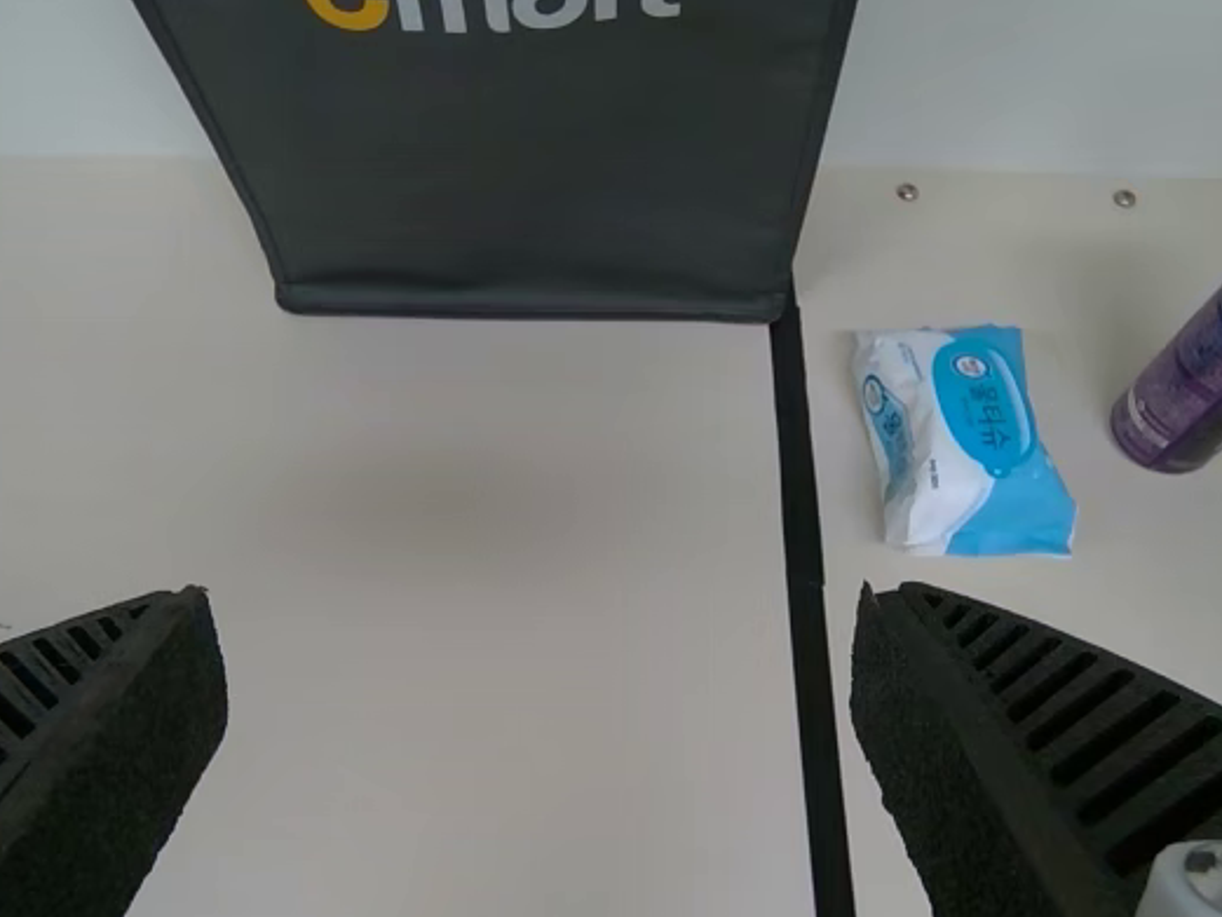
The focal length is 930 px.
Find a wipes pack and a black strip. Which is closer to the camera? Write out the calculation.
Wipes pack: pixel (974, 488), depth ~ 43.8 cm
Black strip: pixel (793, 413), depth ~ 51.5 cm
Compare the depths: 43.8 < 51.5
Closer to the camera: wipes pack
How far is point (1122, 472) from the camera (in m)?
0.502
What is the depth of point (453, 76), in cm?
40.6
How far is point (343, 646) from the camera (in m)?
0.454
